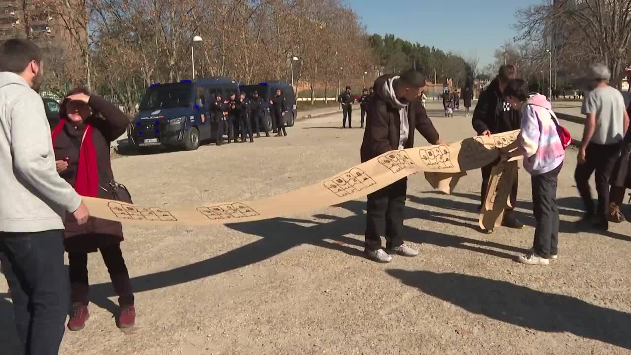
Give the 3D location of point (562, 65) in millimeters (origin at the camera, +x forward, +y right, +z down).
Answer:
(33938, 16149, -7317)

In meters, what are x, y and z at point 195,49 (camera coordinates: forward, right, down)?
(37.31, -8.66, -9.18)

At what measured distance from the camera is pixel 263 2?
1694 inches

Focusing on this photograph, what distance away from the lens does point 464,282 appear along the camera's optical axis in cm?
468

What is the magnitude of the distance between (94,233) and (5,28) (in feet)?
99.4

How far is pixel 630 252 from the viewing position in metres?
5.30

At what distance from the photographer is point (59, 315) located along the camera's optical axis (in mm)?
2895

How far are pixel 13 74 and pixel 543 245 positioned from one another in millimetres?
4610

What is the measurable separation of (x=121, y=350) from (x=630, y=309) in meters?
3.84

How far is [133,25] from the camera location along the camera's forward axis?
3419cm

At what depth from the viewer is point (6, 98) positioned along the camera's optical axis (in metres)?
2.58

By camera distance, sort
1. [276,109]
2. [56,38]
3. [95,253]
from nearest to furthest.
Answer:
[95,253] → [276,109] → [56,38]

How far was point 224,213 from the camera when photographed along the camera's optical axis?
4.24m

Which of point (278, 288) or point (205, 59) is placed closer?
point (278, 288)

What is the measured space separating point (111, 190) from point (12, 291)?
1.06 metres

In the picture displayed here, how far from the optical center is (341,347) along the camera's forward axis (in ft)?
11.8

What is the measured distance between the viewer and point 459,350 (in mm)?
3504

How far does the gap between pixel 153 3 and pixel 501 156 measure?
3220 cm

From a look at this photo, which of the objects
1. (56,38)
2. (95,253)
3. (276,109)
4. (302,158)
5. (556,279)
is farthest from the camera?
(56,38)

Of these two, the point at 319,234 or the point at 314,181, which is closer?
the point at 319,234

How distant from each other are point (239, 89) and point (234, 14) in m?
19.9

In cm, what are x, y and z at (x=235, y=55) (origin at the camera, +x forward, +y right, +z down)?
(3853, -597, -909)

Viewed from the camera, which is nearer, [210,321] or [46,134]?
[46,134]
